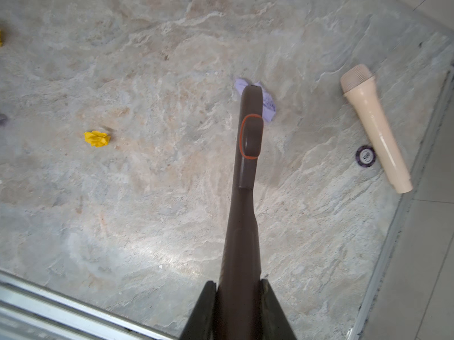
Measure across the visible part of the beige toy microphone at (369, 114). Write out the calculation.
Real size ≈ 23.2 cm
Edges: (352, 68), (398, 192)
Apparent size = √((398 - 352)² + (192 - 68)²) = 132 px
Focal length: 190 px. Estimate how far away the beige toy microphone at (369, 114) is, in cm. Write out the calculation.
Distance = focal length · real size / apparent size = 190 · 23.2 / 132 = 33.4 cm
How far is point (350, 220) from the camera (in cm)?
37.2
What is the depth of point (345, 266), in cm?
37.1
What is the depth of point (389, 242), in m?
0.390
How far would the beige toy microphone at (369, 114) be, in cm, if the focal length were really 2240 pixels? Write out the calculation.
Distance = focal length · real size / apparent size = 2240 · 23.2 / 132 = 393.7 cm
